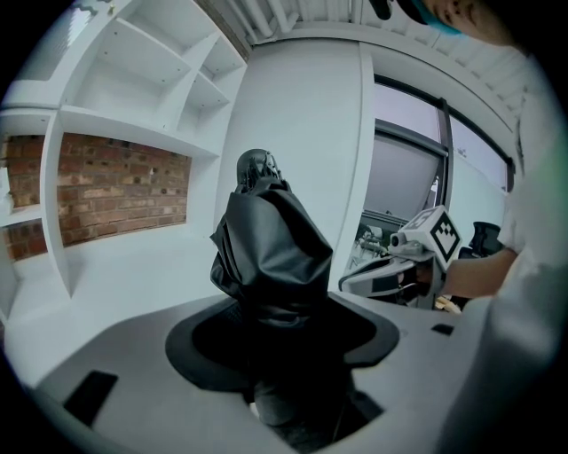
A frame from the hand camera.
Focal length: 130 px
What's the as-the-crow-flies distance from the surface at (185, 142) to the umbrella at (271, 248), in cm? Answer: Close to 65.2 cm.
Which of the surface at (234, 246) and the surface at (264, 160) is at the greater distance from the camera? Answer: I think the surface at (264, 160).
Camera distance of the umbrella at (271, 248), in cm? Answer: It's about 7.0 cm away.
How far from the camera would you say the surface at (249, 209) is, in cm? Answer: That's 7.4 cm.
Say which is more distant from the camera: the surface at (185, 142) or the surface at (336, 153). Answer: The surface at (336, 153) is farther.
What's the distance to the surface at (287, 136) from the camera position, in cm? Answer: Roughly 83.8 cm from the viewpoint.
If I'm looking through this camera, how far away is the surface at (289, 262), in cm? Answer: Roughly 7.1 cm from the viewpoint.
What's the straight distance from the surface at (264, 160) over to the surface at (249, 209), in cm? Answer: Looks like 5.3 cm.
